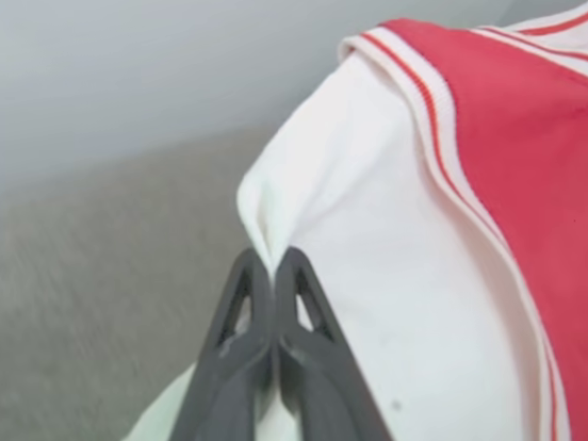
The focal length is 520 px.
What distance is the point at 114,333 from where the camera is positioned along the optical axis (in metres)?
0.200

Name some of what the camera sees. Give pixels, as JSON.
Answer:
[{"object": "white sleeve", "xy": [386, 273]}]

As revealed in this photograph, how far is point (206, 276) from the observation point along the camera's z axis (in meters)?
0.224

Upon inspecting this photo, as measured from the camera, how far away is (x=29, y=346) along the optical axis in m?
0.190

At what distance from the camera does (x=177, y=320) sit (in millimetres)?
209

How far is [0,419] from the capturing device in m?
0.174
